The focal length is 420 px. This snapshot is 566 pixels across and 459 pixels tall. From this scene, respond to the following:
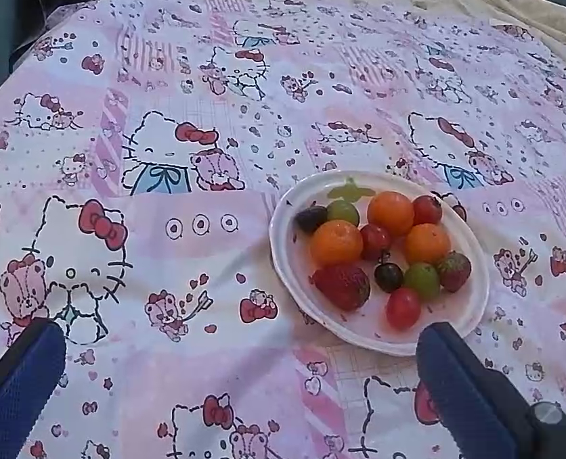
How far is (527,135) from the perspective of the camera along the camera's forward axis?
532 millimetres

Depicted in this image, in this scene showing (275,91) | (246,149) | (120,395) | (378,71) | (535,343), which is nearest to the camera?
(120,395)

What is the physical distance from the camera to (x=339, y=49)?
0.605 meters

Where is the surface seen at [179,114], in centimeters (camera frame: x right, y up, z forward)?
(-11.2, 12.6, 43.6)

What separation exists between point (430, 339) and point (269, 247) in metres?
0.240

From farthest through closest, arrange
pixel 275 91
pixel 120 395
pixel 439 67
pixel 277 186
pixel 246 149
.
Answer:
pixel 439 67
pixel 275 91
pixel 246 149
pixel 277 186
pixel 120 395

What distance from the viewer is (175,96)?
45.5 cm

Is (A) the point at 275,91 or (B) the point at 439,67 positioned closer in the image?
(A) the point at 275,91

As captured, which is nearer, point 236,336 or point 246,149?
point 236,336

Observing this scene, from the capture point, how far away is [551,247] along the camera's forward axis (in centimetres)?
37.9

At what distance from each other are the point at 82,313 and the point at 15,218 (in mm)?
99

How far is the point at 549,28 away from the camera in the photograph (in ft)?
2.777

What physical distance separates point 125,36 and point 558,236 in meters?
0.586

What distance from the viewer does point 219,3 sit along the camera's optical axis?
746 millimetres

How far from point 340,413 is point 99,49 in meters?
0.465

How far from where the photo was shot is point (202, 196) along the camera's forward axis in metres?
0.351

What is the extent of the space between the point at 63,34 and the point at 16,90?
11.3 cm

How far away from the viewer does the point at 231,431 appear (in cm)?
23.5

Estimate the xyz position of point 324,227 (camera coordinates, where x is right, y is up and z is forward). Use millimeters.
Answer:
(34, 2, 339)

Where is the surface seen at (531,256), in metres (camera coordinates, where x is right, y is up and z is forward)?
(0.252, -0.031, 0.370)

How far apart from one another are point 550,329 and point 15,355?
38.0 cm

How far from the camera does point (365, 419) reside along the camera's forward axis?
0.260 meters

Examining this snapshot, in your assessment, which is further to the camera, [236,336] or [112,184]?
[112,184]
